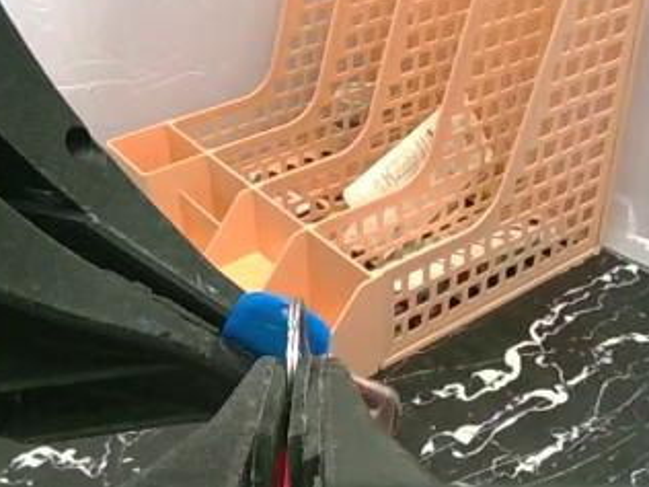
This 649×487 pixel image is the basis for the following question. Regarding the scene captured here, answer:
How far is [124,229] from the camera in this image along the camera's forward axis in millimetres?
172

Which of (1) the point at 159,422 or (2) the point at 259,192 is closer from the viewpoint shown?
(1) the point at 159,422

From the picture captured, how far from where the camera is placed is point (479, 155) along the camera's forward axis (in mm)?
696

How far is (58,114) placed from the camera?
16.9cm

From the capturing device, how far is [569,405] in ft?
1.856

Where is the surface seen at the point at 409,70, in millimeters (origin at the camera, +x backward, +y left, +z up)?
(-711, -75, 150)

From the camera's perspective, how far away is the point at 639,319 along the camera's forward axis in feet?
2.099

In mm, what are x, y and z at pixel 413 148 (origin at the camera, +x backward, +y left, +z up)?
(-722, -80, 83)

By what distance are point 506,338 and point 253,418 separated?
0.547 metres

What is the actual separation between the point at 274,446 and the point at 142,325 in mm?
65

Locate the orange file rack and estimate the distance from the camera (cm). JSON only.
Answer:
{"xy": [461, 87], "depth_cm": 64.3}

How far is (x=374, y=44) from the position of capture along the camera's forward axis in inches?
30.52

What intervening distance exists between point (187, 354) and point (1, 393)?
0.050 metres

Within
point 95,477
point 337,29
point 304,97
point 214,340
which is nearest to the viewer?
point 214,340

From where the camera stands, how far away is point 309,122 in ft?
2.525

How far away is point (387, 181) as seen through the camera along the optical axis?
0.708 metres

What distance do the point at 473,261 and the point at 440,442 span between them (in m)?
0.146

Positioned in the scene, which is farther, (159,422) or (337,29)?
(337,29)
